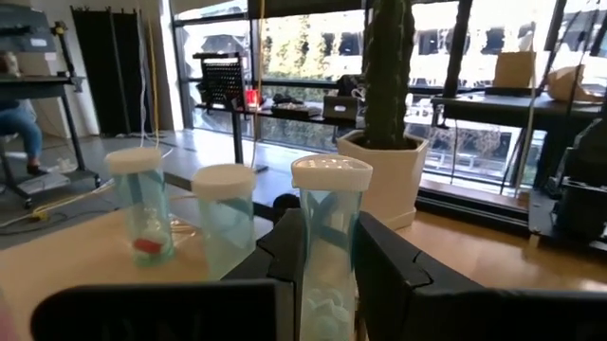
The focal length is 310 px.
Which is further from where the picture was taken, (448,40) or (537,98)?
(448,40)

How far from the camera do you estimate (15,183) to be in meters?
2.45

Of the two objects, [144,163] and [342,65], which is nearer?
[144,163]

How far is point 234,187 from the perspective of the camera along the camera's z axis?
126 millimetres

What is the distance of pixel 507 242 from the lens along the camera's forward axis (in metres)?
0.47

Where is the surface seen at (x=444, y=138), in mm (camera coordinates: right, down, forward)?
(1377, -345, 3049)

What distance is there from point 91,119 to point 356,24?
342.8 centimetres

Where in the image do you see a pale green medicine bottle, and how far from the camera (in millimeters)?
[331, 236], 93 millimeters

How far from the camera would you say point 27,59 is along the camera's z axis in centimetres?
227.1

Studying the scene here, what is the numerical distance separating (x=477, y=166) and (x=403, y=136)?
2971 millimetres

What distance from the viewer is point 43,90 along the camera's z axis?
237.6 cm

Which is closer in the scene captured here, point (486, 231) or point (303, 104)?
point (486, 231)

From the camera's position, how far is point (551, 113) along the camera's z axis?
0.81 metres

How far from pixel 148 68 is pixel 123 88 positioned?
0.41 metres

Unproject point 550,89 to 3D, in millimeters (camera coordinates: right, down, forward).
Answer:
(723, -249, 898)

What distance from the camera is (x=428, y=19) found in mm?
2758

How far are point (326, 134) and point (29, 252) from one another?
3387 millimetres

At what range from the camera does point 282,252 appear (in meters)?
0.07
